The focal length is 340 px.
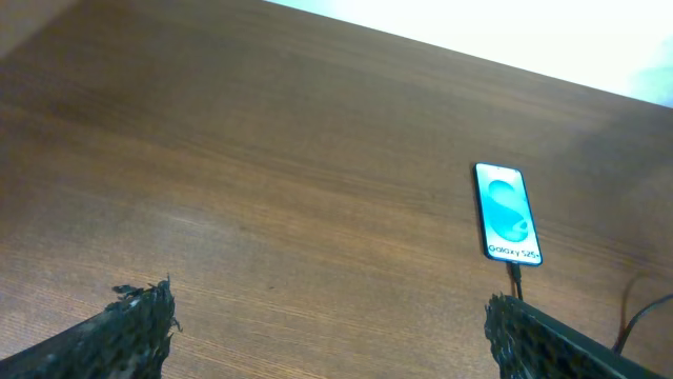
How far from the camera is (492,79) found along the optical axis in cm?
67.1

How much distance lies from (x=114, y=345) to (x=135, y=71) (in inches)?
22.30

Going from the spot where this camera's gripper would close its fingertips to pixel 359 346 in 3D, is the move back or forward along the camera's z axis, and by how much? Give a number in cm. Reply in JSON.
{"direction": "forward", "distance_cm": 26.0}

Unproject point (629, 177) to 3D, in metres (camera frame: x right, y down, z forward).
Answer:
(0.494, -0.022, 0.571)

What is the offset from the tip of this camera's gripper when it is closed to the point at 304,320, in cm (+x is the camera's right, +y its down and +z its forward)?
(-3.4, 10.4, 26.5)

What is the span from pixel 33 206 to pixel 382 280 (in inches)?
16.00

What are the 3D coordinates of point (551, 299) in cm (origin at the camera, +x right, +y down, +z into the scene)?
(26.7, 13.6, 42.1)

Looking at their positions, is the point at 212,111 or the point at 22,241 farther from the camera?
the point at 212,111

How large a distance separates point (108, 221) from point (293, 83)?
0.34 m

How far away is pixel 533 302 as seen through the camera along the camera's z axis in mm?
414

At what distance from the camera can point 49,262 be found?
13.86 inches

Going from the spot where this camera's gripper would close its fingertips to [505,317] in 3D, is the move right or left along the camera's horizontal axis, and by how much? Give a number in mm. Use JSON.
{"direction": "right", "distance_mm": 45}

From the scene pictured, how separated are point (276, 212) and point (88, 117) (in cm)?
29.5

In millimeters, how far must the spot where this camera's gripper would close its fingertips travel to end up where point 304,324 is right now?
286

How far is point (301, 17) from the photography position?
2.248 feet

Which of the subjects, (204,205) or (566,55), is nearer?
(204,205)

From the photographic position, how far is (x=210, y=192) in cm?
42.8

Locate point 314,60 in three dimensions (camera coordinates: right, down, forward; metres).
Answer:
(-0.040, -0.233, 0.614)

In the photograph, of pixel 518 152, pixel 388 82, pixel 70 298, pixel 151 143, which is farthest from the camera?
pixel 388 82

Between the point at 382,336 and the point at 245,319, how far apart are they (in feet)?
0.48

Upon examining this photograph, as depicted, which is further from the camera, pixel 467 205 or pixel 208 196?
pixel 467 205

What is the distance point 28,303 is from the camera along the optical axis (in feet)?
1.08

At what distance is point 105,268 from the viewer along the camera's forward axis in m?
0.36

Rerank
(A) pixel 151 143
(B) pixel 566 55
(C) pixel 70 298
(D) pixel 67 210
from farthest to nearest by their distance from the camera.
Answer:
1. (B) pixel 566 55
2. (A) pixel 151 143
3. (D) pixel 67 210
4. (C) pixel 70 298

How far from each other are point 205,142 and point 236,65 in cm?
17.5

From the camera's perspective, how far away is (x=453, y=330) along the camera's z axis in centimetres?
38.0

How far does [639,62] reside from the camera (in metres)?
0.65
